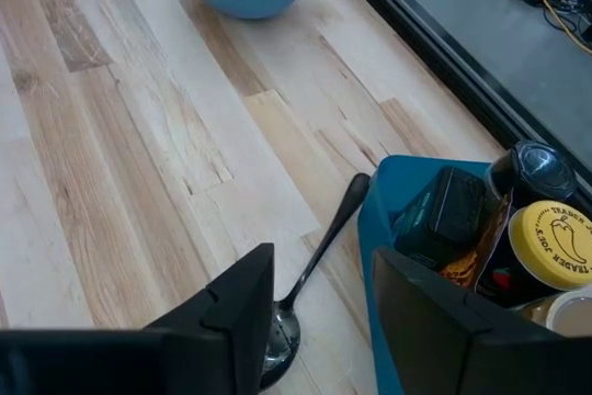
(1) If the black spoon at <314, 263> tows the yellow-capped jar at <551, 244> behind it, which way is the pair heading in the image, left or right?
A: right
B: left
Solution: B
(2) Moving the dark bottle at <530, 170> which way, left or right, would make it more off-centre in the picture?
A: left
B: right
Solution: B
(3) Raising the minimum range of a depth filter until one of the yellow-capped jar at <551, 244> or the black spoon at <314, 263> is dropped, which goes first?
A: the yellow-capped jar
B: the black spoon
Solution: A
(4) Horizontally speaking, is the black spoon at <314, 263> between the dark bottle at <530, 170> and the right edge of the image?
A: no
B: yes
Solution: A
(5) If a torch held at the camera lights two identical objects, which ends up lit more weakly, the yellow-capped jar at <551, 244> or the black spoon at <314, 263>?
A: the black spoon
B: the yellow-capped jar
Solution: A
